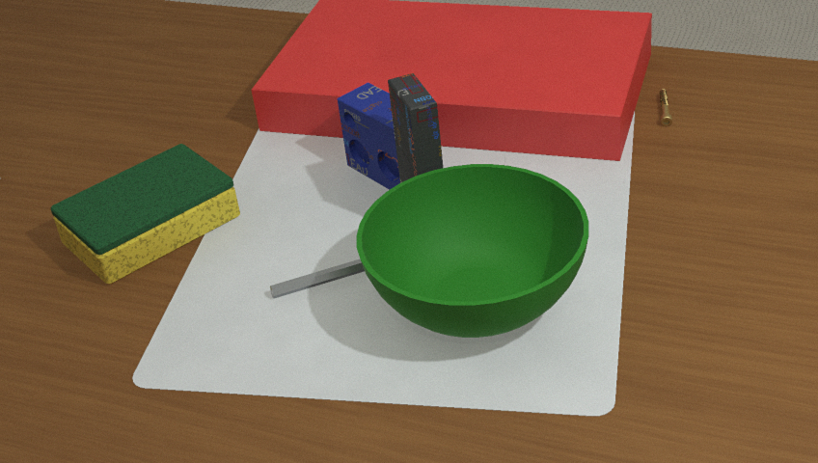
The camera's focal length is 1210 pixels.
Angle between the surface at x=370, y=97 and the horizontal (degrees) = 0
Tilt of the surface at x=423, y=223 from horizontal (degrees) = 60
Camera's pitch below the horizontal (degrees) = 37
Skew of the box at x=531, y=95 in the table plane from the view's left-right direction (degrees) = 17
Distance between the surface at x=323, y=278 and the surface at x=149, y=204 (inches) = 4.8
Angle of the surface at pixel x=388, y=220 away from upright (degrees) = 19
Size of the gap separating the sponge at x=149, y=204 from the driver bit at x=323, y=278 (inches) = 3.0
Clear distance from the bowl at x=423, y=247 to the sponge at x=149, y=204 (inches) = 4.6
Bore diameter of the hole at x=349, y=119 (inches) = 0.4
